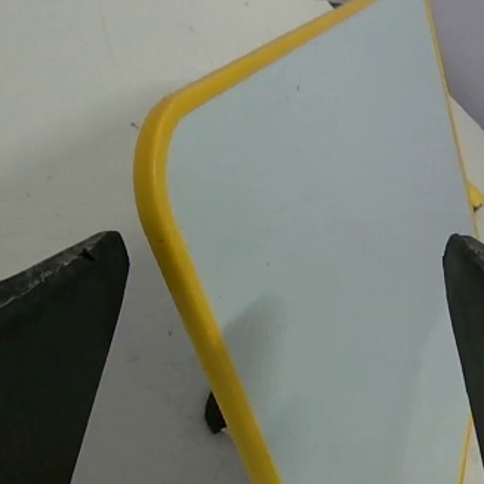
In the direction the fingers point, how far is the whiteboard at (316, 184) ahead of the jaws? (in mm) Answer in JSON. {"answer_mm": 55}
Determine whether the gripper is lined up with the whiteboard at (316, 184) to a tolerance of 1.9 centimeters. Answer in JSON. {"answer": false}
